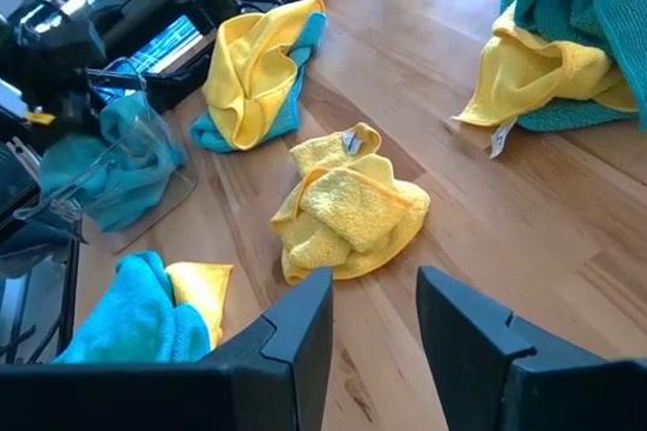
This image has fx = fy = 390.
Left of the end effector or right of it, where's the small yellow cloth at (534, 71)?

right

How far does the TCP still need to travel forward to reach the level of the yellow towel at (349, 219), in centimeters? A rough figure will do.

approx. 17 cm

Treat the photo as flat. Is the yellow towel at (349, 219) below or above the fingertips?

above

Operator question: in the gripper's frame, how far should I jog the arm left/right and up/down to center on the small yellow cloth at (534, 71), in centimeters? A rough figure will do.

right: 13 cm, then up: 6 cm

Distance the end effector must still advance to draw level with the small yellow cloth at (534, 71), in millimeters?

approx. 204 mm

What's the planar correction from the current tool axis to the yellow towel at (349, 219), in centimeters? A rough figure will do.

left: 1 cm, then down: 5 cm

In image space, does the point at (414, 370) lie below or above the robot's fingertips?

below

